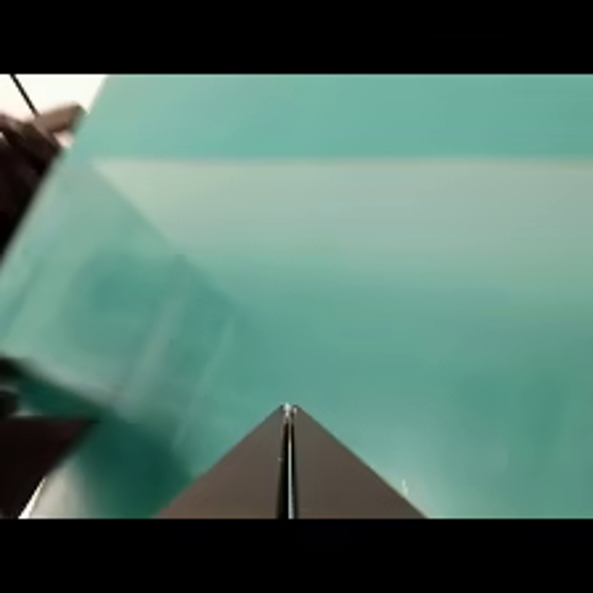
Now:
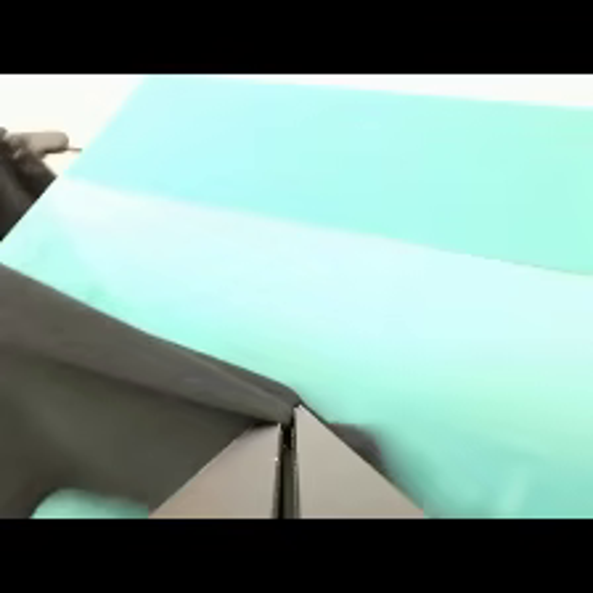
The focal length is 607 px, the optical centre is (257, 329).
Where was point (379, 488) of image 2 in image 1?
on the gripper
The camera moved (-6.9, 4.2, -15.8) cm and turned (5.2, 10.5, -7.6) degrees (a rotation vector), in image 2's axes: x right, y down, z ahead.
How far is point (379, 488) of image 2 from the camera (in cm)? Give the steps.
Match in image 1: it moves with the camera, so can't triangulate
Estimated depth ~ 11.8 cm
